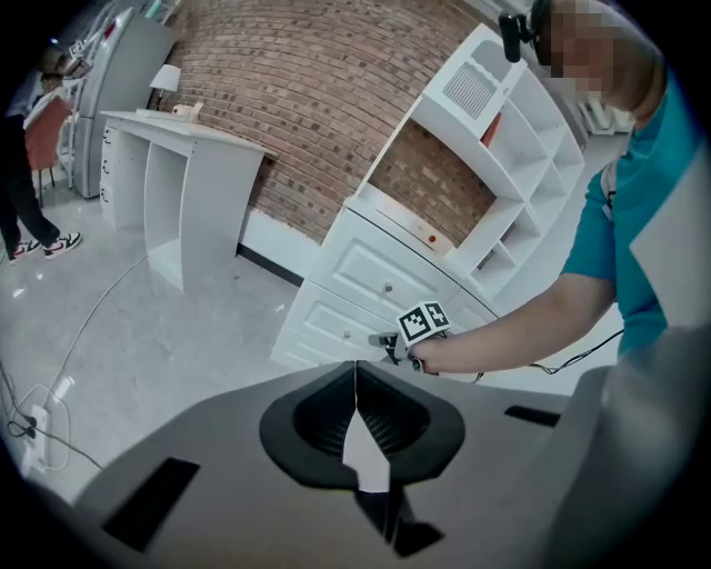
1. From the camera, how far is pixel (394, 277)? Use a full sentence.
Looking through the camera, pixel (394, 277) is about 17.0 in away.
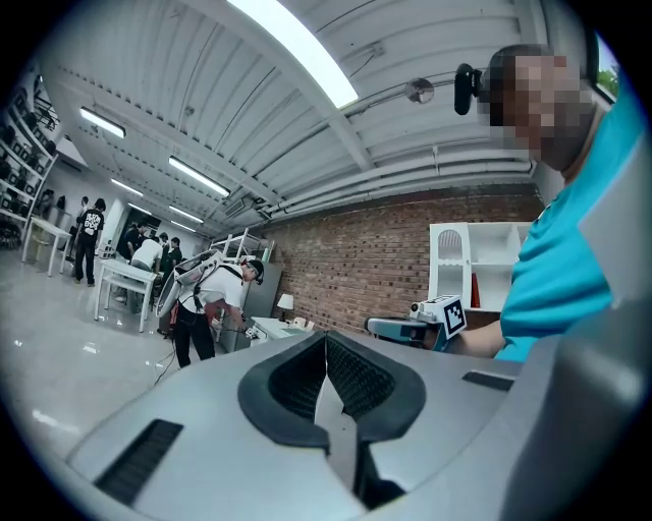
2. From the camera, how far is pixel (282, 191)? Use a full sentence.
Looking through the camera, pixel (282, 191) is about 109.8 in away.
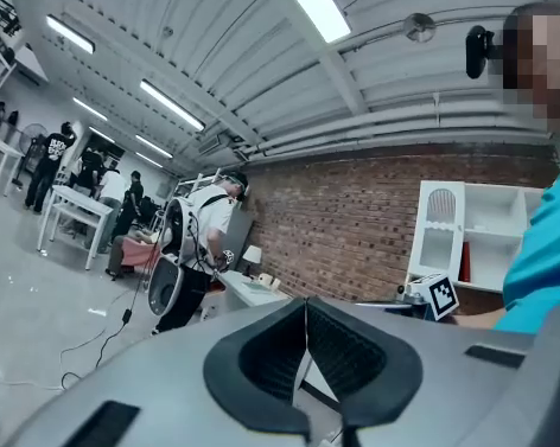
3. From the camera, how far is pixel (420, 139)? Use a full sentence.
Looking through the camera, pixel (420, 139) is about 52.3 in away.
